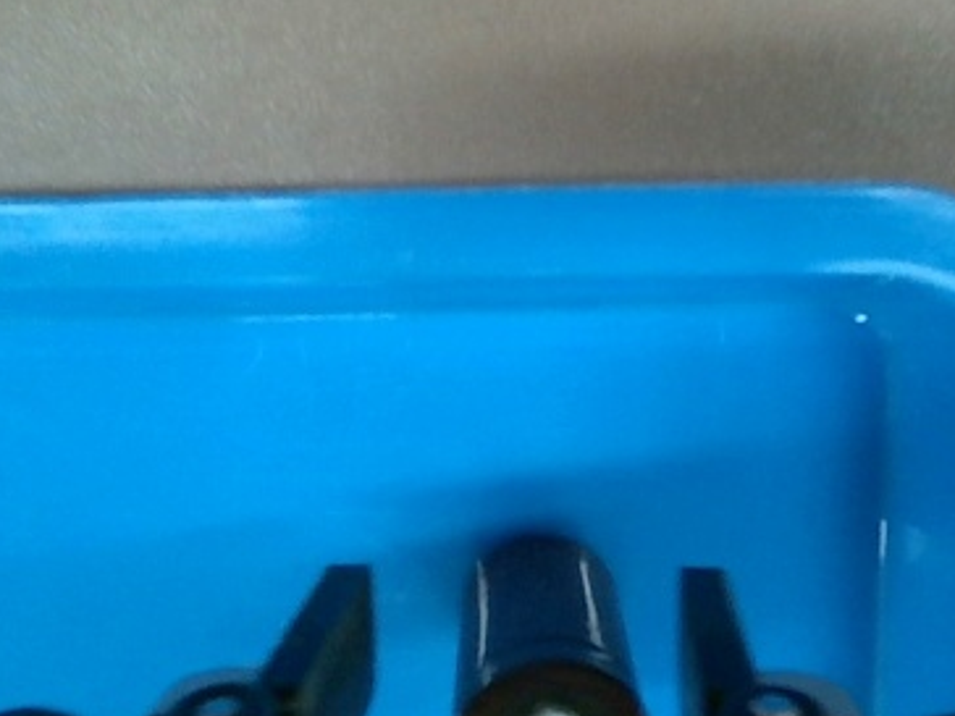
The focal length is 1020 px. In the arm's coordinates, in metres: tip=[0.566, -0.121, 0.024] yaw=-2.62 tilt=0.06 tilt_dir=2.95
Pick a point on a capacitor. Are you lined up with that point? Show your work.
Capacitor: pixel (547, 691)
Where the gripper would land: (521, 657)
Offset right in the image ~ 0.004 m
Offset up in the image ~ 0.005 m (measured in the arm's xy plane; from this camera angle, the point appears below the landing spot)
Image right, in the arm's axes = (cos(yaw), sin(yaw)) = (cos(-2.62), sin(-2.62)) = (-0.867, -0.498)
Image up, in the arm's axes = (-sin(yaw), cos(yaw)) = (0.498, -0.867)
Move = offset right * image right + offset up * image up = 0.004 * (-0.867, -0.498) + 0.005 * (0.498, -0.867) = (-0.001, -0.006) m
Target = tip + move = (0.566, -0.121) + (-0.001, -0.006) = (0.565, -0.127) m
Distance to move = sqrt((-0.001)**2 + (-0.006)**2) = 0.006 m
Lined up (within 0.02 m)? 0.006 < 0.02, so yes
